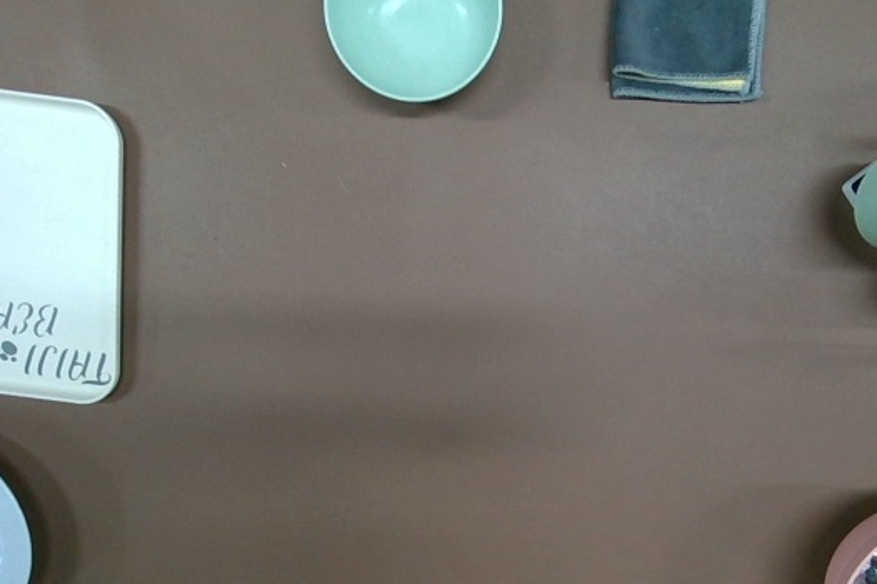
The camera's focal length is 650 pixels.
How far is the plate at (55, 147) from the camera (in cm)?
57.3
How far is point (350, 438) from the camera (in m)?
0.596
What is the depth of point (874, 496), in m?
0.594
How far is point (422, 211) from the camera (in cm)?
55.9
